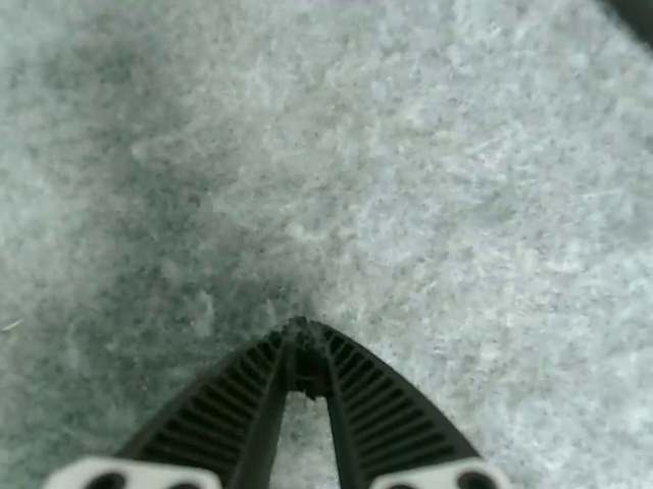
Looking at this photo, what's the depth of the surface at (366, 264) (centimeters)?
13.4 cm, roughly.
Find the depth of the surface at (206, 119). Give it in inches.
Maybe 5.6 in.
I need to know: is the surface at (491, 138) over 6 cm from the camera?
Yep.
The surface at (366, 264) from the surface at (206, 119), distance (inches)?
That's roughly 2.6 in.
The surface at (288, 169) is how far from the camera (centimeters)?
13.9 cm.
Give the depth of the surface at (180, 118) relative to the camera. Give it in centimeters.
Depth: 14.4 cm.
